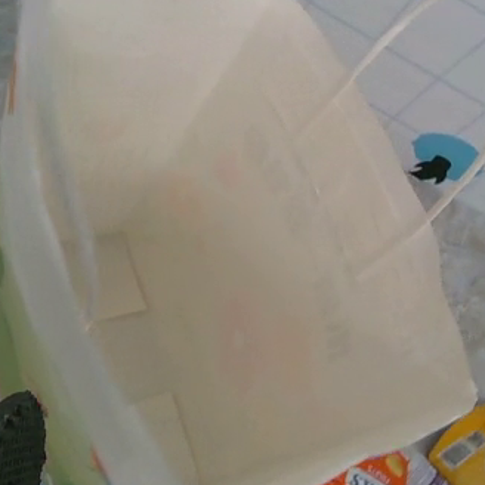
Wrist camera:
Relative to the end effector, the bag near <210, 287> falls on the left.
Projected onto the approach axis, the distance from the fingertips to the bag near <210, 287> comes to 25.9 centimetres.
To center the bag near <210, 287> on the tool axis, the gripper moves 3.6 centimetres to the left and 14.9 centimetres down.
